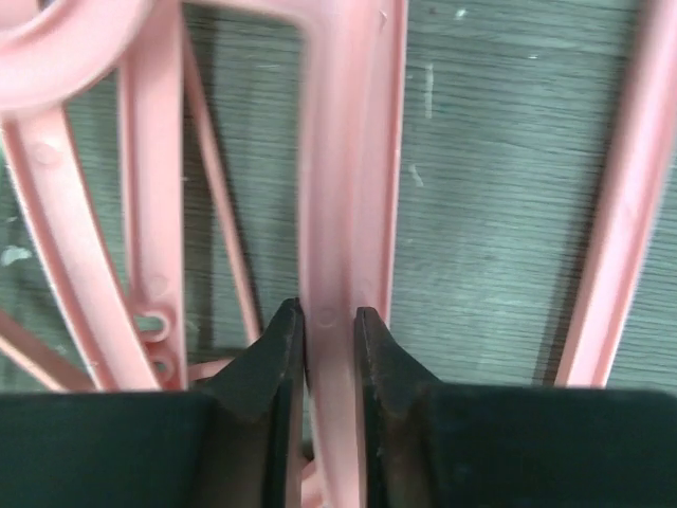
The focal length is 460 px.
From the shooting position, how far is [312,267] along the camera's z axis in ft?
0.433

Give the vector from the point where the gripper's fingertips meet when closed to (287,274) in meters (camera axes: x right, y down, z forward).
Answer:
(-0.015, -0.013, 0.009)

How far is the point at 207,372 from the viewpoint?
0.162 metres

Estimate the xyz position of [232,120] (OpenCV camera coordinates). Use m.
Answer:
(-0.034, -0.043, 0.149)

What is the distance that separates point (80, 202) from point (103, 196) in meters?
0.033

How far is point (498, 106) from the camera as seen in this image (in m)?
0.146

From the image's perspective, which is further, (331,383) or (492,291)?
(492,291)

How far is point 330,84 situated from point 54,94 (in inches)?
2.73

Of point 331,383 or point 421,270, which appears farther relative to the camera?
point 421,270

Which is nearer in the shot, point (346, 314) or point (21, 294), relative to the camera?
point (346, 314)

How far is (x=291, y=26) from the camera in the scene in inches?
5.61

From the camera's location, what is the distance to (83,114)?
149 millimetres

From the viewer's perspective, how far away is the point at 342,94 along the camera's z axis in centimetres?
12.5

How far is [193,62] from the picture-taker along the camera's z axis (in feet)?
0.475

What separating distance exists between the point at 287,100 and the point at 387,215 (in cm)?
4.9

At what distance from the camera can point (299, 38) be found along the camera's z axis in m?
0.143

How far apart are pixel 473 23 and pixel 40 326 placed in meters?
0.180

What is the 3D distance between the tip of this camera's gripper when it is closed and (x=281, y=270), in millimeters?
24

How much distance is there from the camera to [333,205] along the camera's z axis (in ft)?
0.423

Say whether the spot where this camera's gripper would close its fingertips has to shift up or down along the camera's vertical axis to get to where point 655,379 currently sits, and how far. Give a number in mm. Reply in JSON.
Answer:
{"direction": "down", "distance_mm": 25}

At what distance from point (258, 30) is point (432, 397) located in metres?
0.139

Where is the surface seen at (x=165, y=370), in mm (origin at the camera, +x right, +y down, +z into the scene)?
(-56, 38, 148)

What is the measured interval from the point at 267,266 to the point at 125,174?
5.3cm

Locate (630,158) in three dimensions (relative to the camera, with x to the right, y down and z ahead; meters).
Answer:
(0.093, -0.030, 0.144)

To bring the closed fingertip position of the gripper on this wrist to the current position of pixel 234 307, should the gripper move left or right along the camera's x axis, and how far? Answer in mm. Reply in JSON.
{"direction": "left", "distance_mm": 34}
